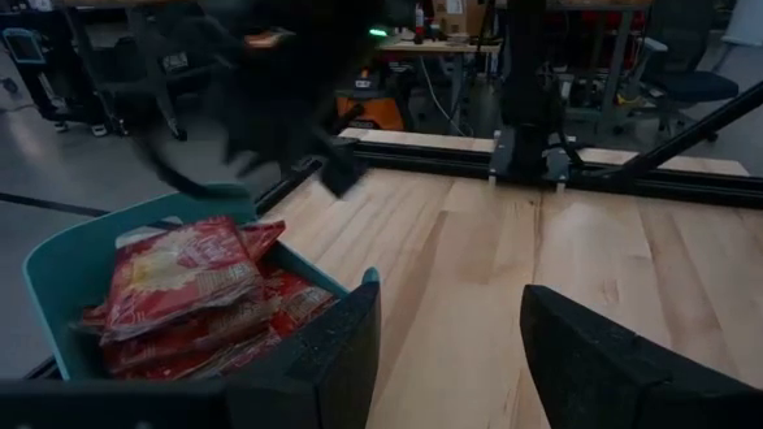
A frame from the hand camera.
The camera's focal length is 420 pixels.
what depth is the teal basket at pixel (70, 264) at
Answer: approximately 13.4 in
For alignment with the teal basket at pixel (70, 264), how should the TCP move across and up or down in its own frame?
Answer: left by 11.7 in and down by 3.4 in
